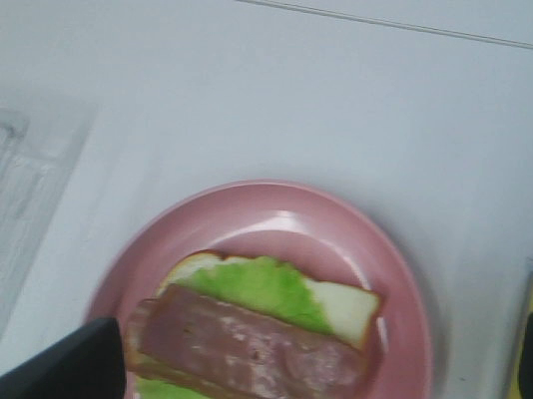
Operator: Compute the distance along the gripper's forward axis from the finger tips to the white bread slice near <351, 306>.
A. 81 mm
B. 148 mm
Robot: B. 148 mm
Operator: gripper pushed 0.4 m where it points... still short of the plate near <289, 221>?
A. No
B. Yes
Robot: A. No
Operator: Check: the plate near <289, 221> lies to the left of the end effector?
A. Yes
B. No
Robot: A. Yes
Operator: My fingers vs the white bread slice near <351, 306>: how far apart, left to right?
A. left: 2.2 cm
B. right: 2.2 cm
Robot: B. right: 2.2 cm
